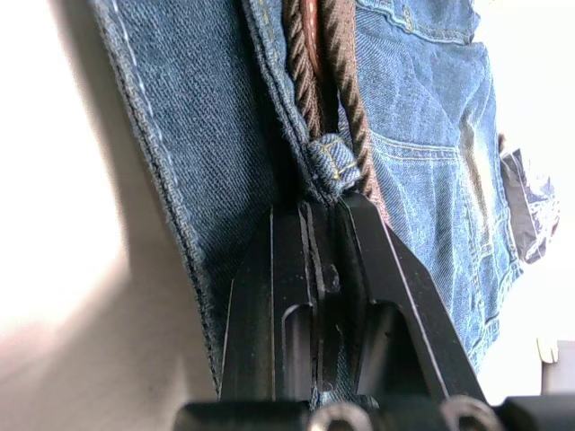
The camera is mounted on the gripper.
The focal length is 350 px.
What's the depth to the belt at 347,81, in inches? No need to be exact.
Looks like 4 in.
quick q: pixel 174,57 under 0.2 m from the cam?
yep
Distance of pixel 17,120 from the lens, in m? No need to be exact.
Roughly 0.07 m.
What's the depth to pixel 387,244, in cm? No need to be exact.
Close to 7 cm.
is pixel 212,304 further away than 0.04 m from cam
yep
